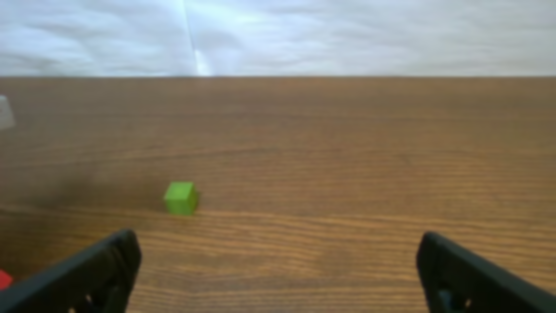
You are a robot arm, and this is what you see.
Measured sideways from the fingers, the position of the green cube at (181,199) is 10.9 cm to the left.
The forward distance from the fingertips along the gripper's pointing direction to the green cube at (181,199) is 18.0 cm.
